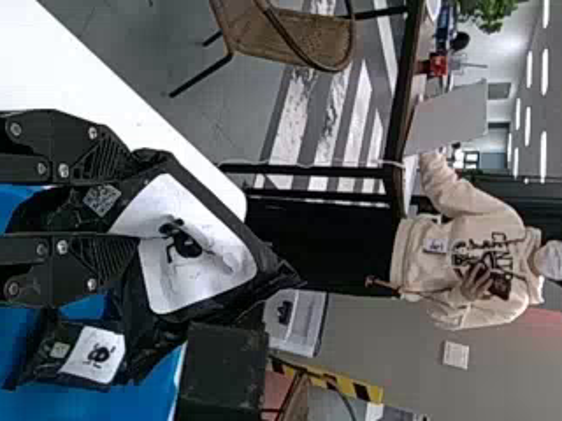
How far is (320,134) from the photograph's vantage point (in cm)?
335.8

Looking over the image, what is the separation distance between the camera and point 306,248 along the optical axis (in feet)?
5.457

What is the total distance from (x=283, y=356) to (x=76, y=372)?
2.229m

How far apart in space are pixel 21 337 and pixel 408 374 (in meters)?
2.171

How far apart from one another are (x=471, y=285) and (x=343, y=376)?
49.91 inches

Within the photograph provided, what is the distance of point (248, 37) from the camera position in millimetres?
1363

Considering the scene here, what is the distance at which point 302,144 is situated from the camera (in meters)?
3.011

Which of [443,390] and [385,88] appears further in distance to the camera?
[385,88]

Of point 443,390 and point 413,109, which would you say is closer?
point 413,109

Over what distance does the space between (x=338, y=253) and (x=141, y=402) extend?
1198 mm

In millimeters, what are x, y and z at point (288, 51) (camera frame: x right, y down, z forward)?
(25, -558, 1330)

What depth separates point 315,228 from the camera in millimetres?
1671

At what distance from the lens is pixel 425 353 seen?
2151mm

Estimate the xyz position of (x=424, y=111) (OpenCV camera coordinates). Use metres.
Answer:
(0.509, -0.356, 1.387)

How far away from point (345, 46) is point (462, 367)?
1.743 meters

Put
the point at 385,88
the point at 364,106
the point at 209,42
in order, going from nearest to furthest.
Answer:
the point at 209,42, the point at 364,106, the point at 385,88

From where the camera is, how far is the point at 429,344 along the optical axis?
2.157m

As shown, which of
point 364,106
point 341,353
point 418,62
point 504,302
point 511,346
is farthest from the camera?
point 364,106

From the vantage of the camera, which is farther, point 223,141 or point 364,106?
point 364,106

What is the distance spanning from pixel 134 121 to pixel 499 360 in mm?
2203

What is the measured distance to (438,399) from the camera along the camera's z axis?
6.750 ft

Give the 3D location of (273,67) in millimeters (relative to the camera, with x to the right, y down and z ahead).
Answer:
(-55, -933, 2465)

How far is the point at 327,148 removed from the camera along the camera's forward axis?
354.6 centimetres
